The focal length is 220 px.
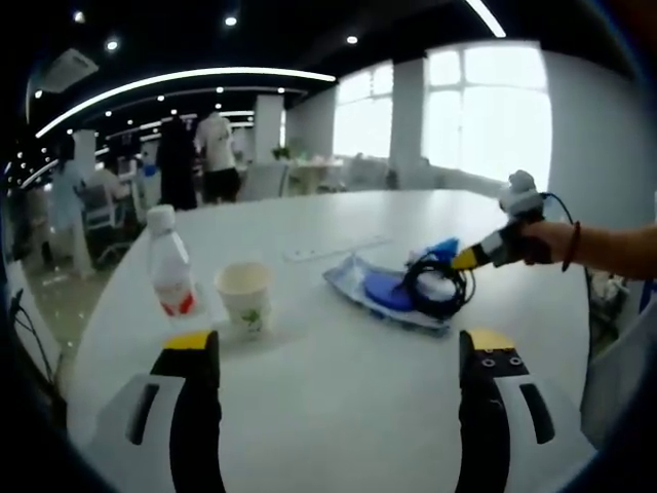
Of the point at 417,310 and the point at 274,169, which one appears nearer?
the point at 417,310

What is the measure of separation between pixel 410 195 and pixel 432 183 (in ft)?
1.98

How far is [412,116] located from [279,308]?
10.413 ft

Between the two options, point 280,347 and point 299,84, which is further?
point 299,84

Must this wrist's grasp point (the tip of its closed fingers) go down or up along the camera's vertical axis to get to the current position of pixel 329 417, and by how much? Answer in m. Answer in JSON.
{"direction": "down", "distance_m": 0.117}

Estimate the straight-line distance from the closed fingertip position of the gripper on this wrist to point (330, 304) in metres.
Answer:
0.20

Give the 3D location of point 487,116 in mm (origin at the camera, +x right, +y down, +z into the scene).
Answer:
(1676, -1382, 1697)

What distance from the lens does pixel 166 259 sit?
16.3 cm

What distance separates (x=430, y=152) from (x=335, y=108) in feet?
8.82

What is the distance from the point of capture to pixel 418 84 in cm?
232.5

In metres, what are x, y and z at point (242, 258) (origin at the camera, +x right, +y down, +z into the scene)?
(-0.202, 0.038, 0.436)

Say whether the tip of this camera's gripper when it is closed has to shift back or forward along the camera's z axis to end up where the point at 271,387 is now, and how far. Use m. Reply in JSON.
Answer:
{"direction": "forward", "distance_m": 0.057}

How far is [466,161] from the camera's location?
2.12m

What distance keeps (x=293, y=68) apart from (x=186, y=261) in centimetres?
460.5

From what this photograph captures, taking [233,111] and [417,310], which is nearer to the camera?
[417,310]

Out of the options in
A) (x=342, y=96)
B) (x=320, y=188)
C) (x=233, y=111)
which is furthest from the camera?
(x=233, y=111)

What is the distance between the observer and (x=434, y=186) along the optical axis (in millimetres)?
1662

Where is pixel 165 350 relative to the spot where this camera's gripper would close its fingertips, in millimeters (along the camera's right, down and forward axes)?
(-77, 1, -57)

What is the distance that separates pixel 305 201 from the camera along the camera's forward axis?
0.93 metres

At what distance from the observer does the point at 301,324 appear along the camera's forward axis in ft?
0.91

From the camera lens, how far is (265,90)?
14.411ft

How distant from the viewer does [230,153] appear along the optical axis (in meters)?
2.17

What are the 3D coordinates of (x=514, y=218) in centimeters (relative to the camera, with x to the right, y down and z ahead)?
(25.4, -3.2, 23.3)

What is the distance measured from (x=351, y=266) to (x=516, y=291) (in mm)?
366

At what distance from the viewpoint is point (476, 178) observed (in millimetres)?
2023

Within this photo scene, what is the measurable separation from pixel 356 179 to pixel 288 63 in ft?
9.72

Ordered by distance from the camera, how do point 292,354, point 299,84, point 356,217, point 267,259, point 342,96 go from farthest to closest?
point 299,84, point 342,96, point 356,217, point 267,259, point 292,354
